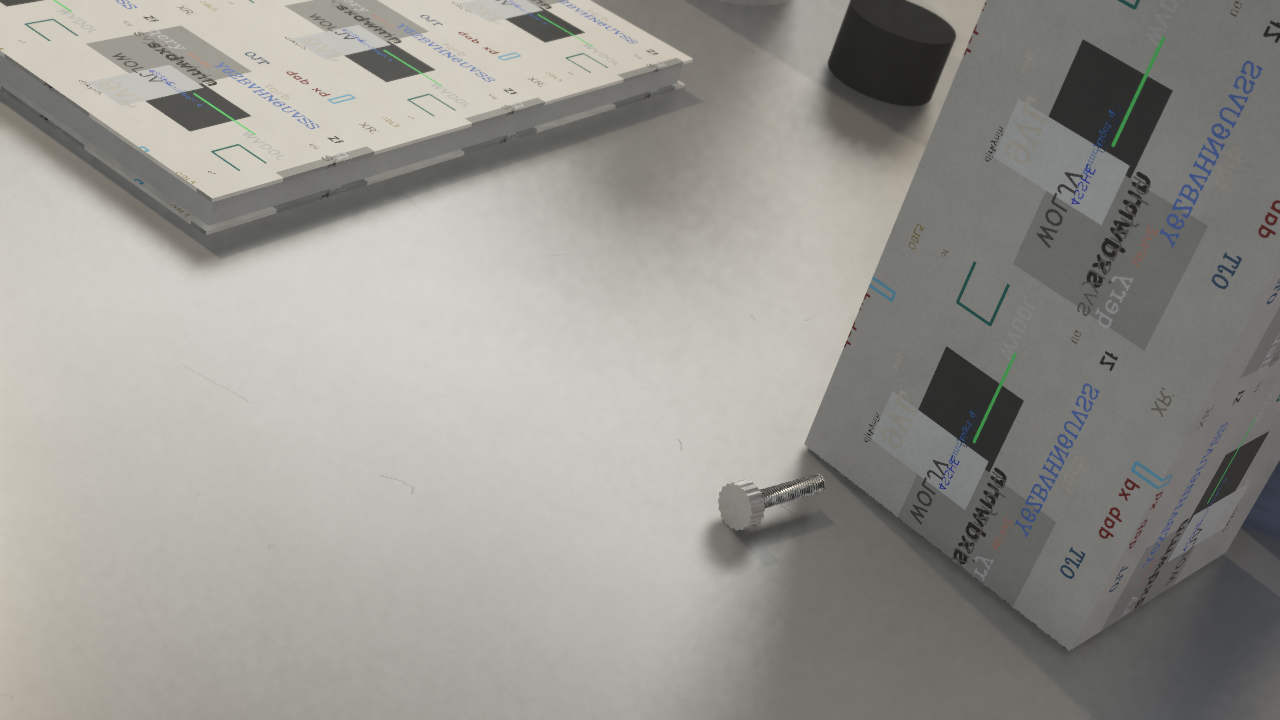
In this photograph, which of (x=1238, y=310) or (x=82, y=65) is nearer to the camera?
(x=1238, y=310)

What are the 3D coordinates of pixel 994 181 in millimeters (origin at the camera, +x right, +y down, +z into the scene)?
(67, -34, 350)

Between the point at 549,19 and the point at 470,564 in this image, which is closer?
the point at 470,564

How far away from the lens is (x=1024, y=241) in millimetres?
348

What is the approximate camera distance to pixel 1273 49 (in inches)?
12.12

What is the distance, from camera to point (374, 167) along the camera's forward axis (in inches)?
17.31

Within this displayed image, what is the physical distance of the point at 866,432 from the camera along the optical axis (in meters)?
0.384

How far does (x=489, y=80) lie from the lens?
48.5 centimetres

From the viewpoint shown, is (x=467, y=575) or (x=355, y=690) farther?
(x=467, y=575)

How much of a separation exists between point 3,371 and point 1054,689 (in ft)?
0.676

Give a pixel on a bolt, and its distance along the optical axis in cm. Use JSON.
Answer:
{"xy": [753, 501], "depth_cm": 36.0}

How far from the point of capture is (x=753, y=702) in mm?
323

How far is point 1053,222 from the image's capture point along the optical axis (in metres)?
0.343

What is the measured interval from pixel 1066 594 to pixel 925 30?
10.40 inches

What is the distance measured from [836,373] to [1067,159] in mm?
73

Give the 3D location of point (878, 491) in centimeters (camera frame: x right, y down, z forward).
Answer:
(5.0, 2.8, 38.5)

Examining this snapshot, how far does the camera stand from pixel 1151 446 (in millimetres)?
339

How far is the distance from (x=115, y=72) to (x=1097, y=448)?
0.785ft
